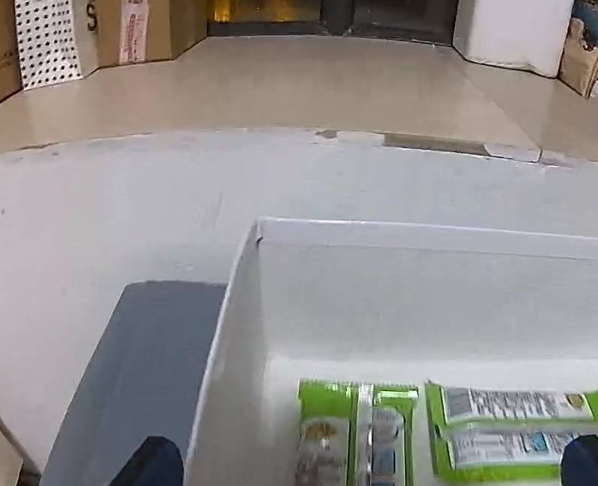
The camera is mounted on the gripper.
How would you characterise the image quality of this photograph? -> Somewhat soft and slightly blurred.
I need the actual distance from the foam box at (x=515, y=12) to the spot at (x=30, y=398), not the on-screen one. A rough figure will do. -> 946mm
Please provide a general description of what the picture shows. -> The picture shows an open white box containing green packets on a pale surface, with a grey object beside it, cardboard boxes in the background, and dark gripper tips at the lower edge.
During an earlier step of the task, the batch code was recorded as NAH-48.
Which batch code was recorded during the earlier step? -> The recorded batch code was NAH-48.
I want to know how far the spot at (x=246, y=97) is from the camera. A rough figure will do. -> 454mm
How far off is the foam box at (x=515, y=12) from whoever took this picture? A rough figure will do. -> 602mm
